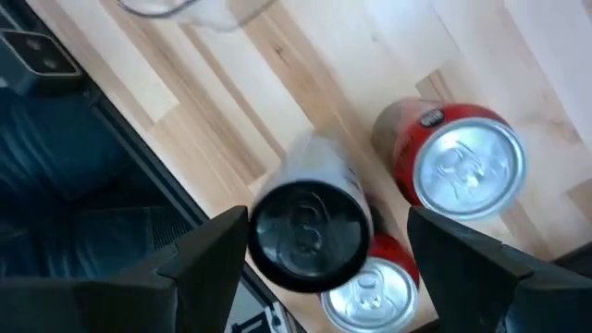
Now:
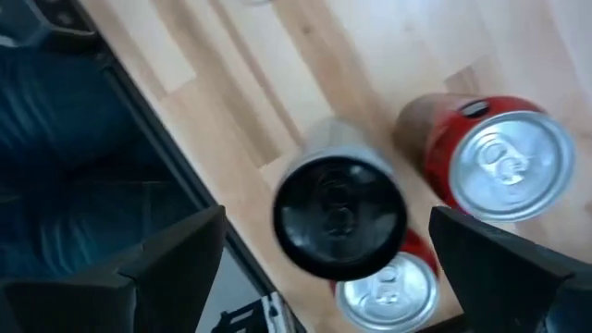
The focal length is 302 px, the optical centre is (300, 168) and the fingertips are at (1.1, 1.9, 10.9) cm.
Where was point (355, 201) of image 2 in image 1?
[323, 219]
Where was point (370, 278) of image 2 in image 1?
[350, 286]
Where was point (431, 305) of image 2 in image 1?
[413, 305]
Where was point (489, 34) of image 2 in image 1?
[453, 38]
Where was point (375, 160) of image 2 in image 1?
[340, 179]
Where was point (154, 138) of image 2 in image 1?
[146, 165]
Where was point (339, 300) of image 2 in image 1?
[326, 307]
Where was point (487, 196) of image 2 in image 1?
[450, 199]
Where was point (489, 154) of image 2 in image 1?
[449, 160]
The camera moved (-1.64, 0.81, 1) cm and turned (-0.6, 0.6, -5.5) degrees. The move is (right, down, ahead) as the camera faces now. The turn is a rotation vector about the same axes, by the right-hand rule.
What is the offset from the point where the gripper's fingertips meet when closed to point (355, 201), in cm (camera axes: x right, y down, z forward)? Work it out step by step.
Same point in image 1: (323, 219)
Lens distortion: small
With the camera's turn undone = (323, 219) rotated by (0.6, -0.6, 5.5) degrees = (315, 218)
Shift in x = 315 - 355 = -40 px
Pixels from centre = 315 - 300 = 15 px
Depth = (focal length * move right - pixels from centre * move ahead) / shift = (302 * (-1.64) - 15 * 1) / (-40) = (-495.28 - 15) / (-40) = -510.28 / (-40) = 12.8 cm
Right of the camera = (x - centre x) * depth / focal length = (355 - 300) * 12.8 / 302 = 2.3 cm
Down from the camera = (y - centre y) * depth / focal length = (201 - 168) * 12.8 / 302 = 1.4 cm
From the fingertips = (right, down, depth) - fingertips = (2.3, 1.4, 12.8) - (1.1, 1.9, 10.9) = (1.2, -0.5, 1.9) cm
Between the fingers? no
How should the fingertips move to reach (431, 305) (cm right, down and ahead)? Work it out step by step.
Same point in image 1: (413, 305)
Lens distortion: small
With the camera's turn undone = (413, 305) rotated by (0.6, -0.6, 5.5) degrees = (396, 311)
Shift in x = 396 - 431 = -35 px
Pixels from centre = 396 - 300 = 96 px
Depth = (focal length * move right - pixels from centre * move ahead) / shift = (302 * (-1.64) - 96 * 1) / (-35) = (-495.28 - 96) / (-35) = -591.28 / (-35) = 16.9 cm
Right of the camera ~ 7.4 cm
Down from the camera ~ 7.8 cm
From the fingertips = (right, down, depth) - fingertips = (7.4, 7.8, 16.9) - (1.1, 1.9, 10.9) = (6.3, 5.9, 6.0) cm
Between the fingers? no
